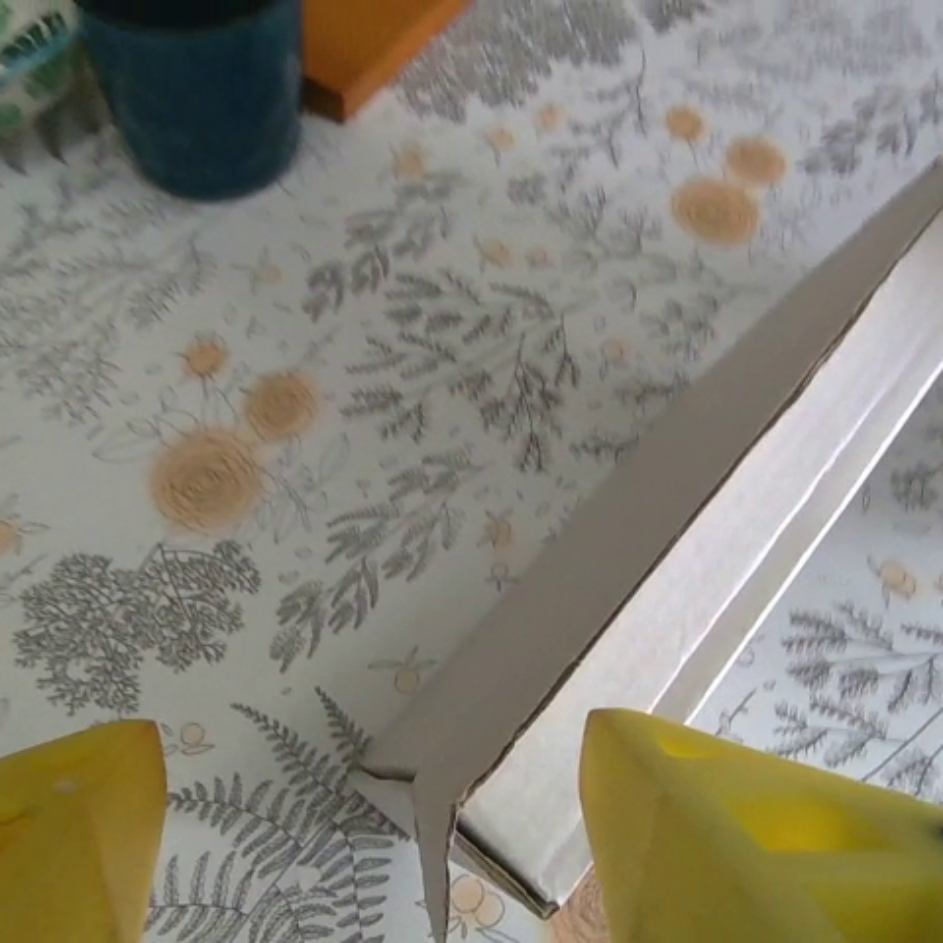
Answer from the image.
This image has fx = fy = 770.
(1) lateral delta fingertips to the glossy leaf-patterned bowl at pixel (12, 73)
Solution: Left: 0.140 m.
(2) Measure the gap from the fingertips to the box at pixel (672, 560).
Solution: 0.080 m.
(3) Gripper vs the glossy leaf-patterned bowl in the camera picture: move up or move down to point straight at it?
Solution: Up.
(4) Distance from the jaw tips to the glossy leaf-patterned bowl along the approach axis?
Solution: 0.270 m.
